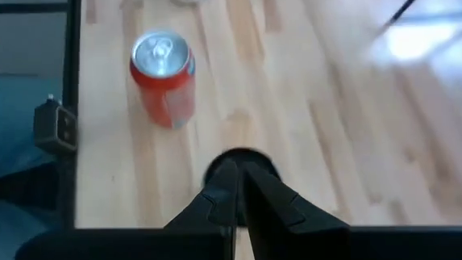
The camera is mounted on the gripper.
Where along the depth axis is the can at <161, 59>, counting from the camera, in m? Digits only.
0.247

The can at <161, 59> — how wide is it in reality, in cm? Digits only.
5.7

